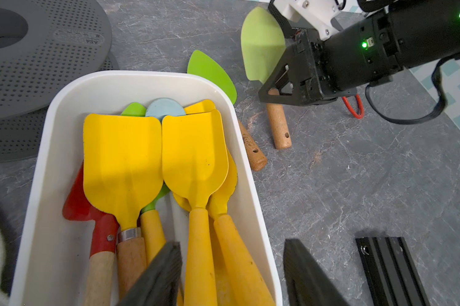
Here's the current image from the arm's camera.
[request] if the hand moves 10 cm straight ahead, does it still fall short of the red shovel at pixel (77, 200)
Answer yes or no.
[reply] no
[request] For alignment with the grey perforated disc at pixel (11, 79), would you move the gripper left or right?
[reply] Left!
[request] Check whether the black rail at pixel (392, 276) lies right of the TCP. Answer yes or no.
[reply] yes
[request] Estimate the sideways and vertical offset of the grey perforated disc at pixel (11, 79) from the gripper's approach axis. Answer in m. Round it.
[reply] To center the grey perforated disc at pixel (11, 79) on the tool axis, the gripper moves 0.18 m to the left and 0.05 m up.
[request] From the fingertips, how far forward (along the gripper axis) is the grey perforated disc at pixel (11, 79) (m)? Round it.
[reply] It's 0.11 m.
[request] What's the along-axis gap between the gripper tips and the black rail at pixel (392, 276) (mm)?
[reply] The black rail at pixel (392, 276) is 80 mm ahead.
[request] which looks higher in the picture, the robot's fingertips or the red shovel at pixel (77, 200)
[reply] The red shovel at pixel (77, 200) is higher in the picture.
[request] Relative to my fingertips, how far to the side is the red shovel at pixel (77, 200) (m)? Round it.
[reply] Roughly 0.13 m to the left.
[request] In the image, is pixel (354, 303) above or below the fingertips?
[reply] Pixel (354, 303) appears below the fingertips in the image.
